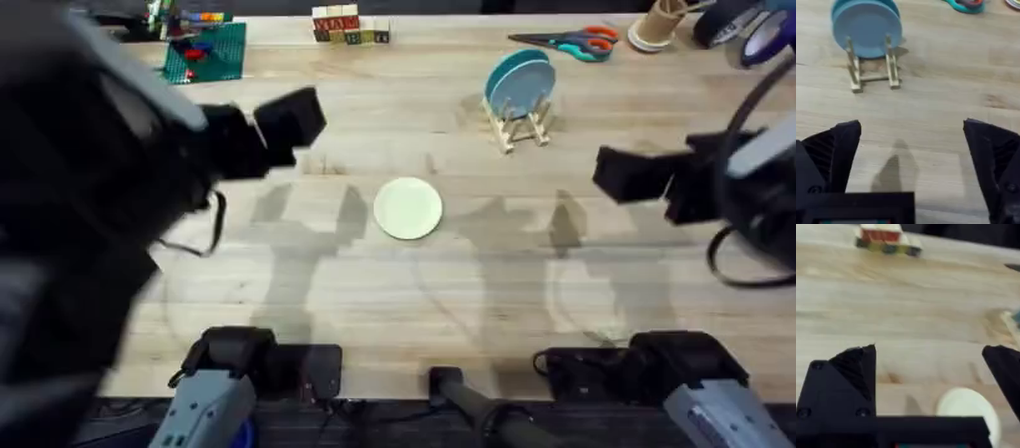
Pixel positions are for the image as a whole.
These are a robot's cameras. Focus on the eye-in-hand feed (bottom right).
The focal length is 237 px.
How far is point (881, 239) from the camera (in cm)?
53.7
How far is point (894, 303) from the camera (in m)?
0.502
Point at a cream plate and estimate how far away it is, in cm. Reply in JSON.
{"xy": [968, 408], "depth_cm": 42.3}
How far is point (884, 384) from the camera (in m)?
0.412
